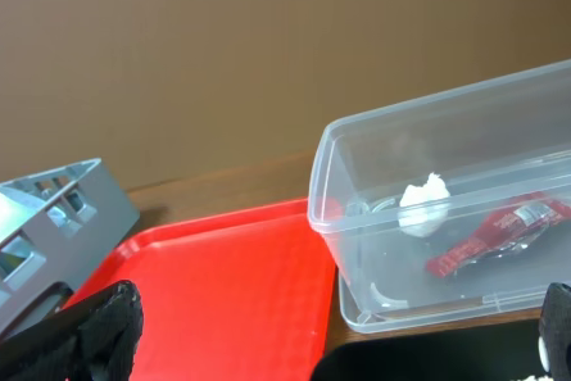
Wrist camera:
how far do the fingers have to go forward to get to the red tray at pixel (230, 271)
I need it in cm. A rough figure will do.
I'd say 26 cm.
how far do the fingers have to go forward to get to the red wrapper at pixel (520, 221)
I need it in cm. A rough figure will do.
I'd say 21 cm.
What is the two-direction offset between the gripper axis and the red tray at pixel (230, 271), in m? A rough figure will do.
The alignment correction needed for the red tray at pixel (230, 271) in the gripper's frame is 0.12 m left and 0.22 m down.
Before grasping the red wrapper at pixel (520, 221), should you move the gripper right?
yes
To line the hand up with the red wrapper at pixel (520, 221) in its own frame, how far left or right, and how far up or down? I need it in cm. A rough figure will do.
It's 14 cm right and 12 cm down in the gripper's frame.
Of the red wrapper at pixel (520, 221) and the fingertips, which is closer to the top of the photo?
The red wrapper at pixel (520, 221) is closer to the top edge than the fingertips.
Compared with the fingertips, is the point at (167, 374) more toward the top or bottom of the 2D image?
The point at (167, 374) is closer to the bottom edge than the fingertips.
